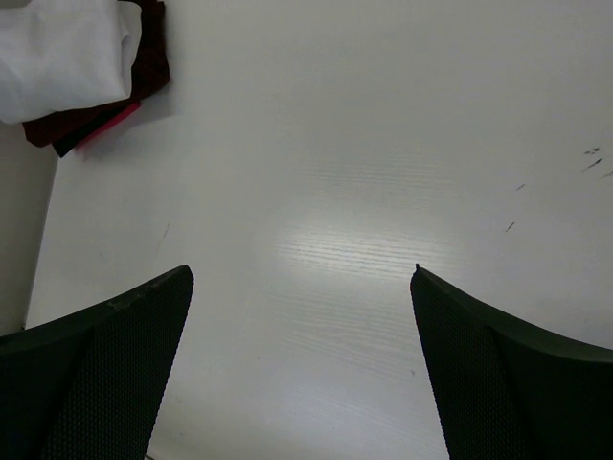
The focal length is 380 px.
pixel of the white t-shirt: (57, 57)
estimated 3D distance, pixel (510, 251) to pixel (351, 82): 9.7 inches
